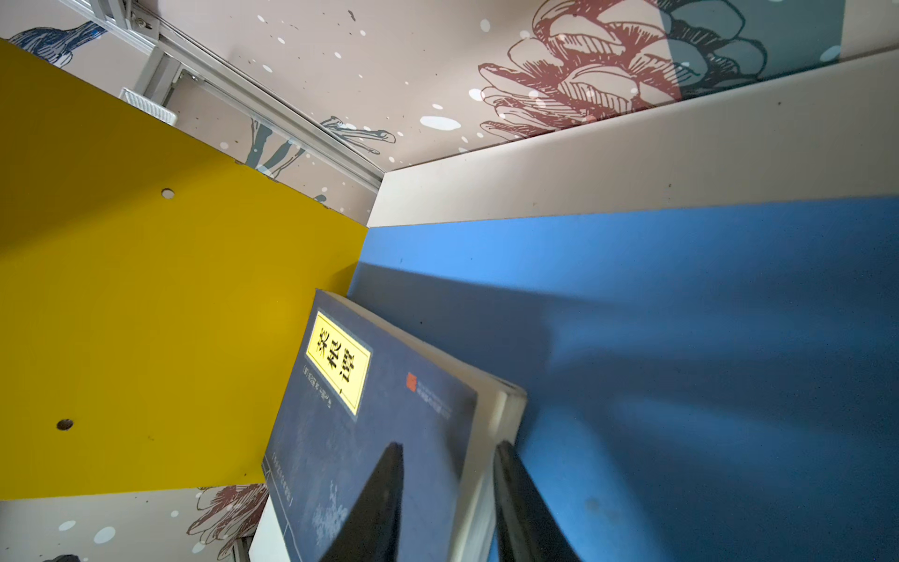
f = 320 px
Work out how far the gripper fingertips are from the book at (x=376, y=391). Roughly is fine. 2 inches, roughly.
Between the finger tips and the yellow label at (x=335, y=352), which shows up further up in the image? The yellow label at (x=335, y=352) is further up in the image.
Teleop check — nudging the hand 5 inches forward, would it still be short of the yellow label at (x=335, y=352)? no
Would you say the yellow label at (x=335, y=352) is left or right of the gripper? Looks like left.
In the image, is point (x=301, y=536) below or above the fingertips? In the image, point (x=301, y=536) is below the fingertips.
